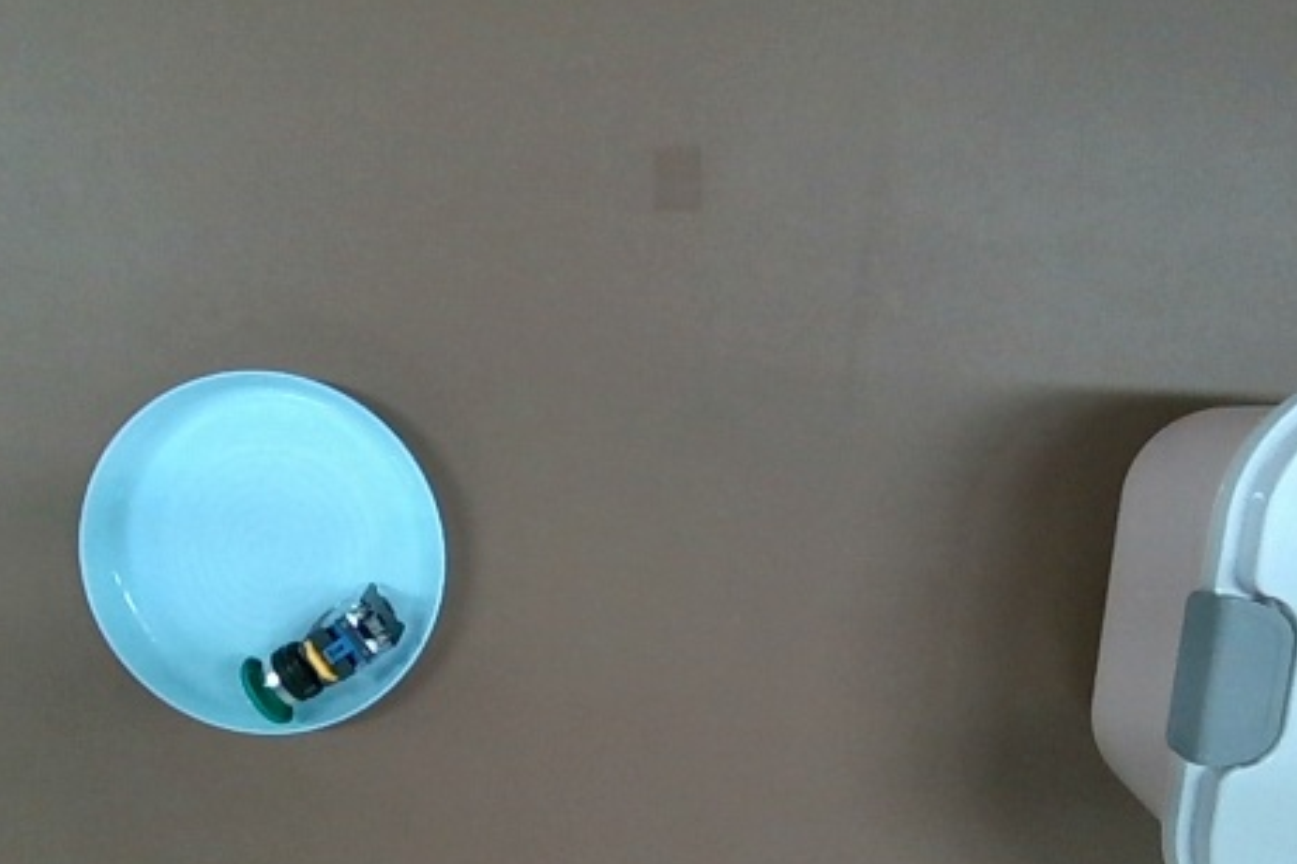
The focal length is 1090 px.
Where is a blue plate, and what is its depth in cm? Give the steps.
Location: (251, 499)
Edges: (80, 553), (443, 553)
Span in the image = 443 - 80 = 363 px
True span ≈ 18.5 cm
Distance from the camera = focal length × true span / span in the image = 1090 × 18.5 / 363 = 55.6 cm
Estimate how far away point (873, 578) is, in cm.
55.2
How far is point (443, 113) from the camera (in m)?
0.520
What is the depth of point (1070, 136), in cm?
51.0
